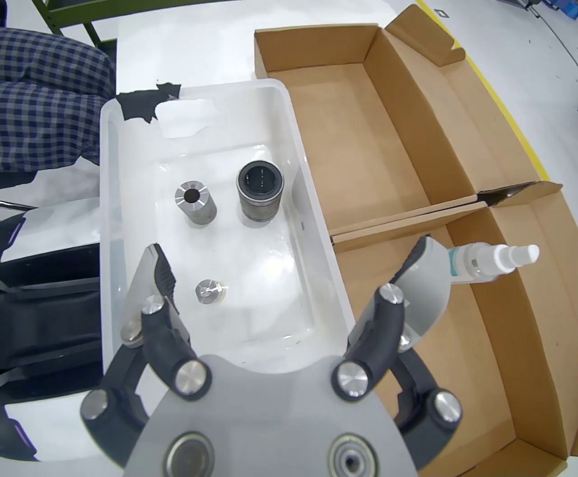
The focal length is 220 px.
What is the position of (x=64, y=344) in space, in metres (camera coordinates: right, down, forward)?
(-0.504, 0.268, 0.462)

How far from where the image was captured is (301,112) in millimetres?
346

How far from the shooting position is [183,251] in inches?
10.82

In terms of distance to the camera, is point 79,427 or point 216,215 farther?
point 79,427

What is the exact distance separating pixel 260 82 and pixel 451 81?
1.487 feet

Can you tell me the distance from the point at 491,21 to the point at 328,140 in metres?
3.080

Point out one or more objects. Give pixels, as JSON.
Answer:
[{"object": "clear plastic bin", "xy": [311, 198]}]

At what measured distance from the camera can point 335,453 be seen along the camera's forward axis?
0.145 feet

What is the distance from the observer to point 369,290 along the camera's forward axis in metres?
0.278

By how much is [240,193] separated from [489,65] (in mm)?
2450

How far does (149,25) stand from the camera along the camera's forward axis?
0.379 metres

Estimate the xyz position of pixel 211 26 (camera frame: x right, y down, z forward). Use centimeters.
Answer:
(-13.4, -38.9, 38.9)

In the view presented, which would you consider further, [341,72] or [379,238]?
[341,72]

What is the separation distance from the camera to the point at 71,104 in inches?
15.83

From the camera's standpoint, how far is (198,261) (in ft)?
0.897

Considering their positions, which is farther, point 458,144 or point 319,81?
point 319,81

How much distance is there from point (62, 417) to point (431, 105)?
0.863 meters

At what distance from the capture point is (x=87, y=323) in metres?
0.500
